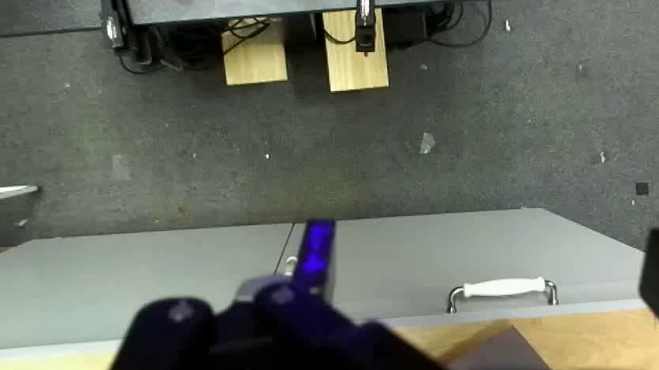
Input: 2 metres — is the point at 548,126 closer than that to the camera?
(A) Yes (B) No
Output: A
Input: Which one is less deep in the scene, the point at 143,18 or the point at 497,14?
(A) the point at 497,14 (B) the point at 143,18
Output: B
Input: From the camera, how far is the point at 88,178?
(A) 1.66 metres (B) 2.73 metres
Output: A
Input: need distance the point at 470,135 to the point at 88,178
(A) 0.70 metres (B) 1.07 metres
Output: B
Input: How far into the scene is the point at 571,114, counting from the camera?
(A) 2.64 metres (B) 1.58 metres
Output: B
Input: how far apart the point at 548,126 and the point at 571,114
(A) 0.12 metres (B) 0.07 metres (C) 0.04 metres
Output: B
